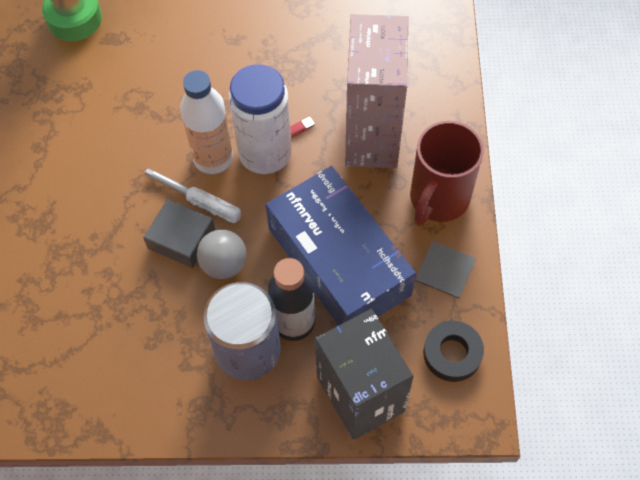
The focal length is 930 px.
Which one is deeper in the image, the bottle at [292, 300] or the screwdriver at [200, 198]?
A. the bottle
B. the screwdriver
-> B
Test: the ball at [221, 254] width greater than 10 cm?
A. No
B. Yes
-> A
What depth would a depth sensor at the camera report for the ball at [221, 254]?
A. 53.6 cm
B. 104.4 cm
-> B
